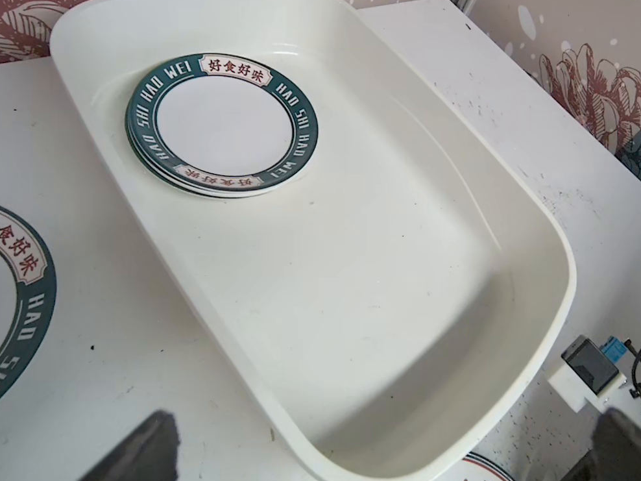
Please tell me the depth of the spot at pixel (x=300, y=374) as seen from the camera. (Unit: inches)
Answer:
Its depth is about 14.7 in.
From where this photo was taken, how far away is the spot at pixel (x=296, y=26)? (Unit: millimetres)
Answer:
I'd say 536 mm.
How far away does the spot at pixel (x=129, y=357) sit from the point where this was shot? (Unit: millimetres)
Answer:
I'd say 357 mm.
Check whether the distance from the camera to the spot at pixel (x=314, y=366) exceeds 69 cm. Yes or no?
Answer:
No.
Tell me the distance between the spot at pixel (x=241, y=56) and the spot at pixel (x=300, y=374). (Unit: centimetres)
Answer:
I'd say 35.7 cm.
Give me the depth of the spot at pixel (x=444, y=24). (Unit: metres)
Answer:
It's about 0.740 m away.
